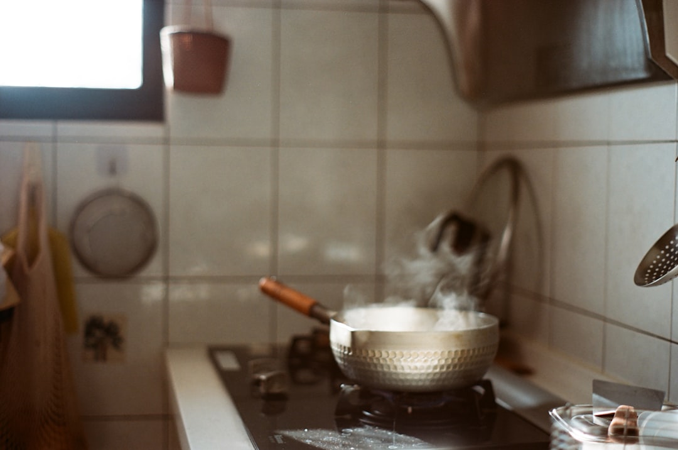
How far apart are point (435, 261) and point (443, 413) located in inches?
23.2

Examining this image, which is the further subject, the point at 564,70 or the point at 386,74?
the point at 386,74

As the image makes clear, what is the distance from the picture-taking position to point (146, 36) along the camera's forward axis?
5.51 ft

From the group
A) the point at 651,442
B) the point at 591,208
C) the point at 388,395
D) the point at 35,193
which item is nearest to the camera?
the point at 651,442

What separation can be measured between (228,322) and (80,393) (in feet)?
1.18

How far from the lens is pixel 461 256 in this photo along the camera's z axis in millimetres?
1634

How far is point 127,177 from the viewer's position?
1657 millimetres

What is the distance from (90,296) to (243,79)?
594mm

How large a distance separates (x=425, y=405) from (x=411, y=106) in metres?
0.85

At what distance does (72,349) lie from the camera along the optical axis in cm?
165

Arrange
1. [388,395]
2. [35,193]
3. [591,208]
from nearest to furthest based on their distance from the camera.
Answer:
[388,395] → [591,208] → [35,193]

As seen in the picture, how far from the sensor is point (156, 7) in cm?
167

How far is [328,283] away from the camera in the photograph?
177 cm

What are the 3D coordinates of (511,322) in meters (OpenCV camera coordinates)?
(0.39, 0.22, 1.68)

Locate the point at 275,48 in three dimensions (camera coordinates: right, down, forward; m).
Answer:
(-0.14, -0.40, 1.71)

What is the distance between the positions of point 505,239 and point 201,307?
2.28 ft

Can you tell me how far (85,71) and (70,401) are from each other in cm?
71

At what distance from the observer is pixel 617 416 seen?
31.0 inches

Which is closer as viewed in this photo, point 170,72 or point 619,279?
point 619,279

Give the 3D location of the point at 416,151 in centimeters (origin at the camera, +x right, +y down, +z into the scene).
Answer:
(19, -18, 179)

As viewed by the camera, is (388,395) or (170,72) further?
(170,72)

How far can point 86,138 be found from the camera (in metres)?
1.63

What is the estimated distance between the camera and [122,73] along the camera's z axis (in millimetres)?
1682
